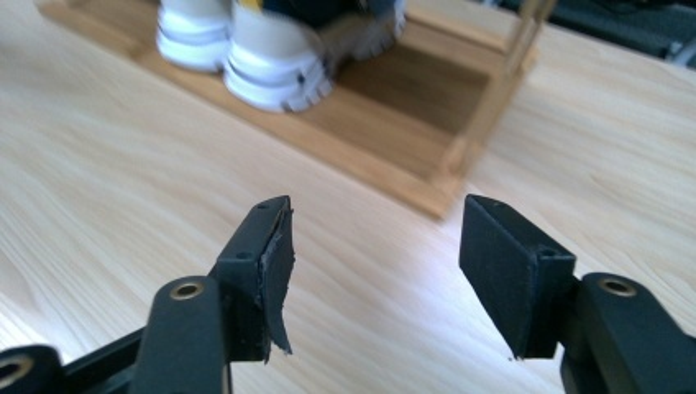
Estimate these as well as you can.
Input: Camera distance of pixel x=590, y=138 (centimetres)?
Output: 29
Input: How far does pixel x=54, y=89 lie from the point of view of this shot (centimetres)?
Output: 32
Input: How far is pixel x=391, y=373 from me, looking through this camera (centimetres)?
Output: 19
Input: Which one is closer up, pixel x=578, y=370 or pixel x=128, y=210?
Output: pixel x=578, y=370
Input: I want to know how far pixel x=194, y=122 is from the camera. I need it in centimetres.
Output: 30
